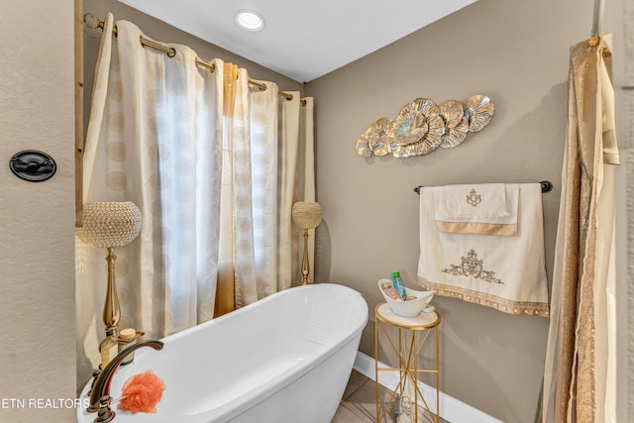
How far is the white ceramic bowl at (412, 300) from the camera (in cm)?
132.2
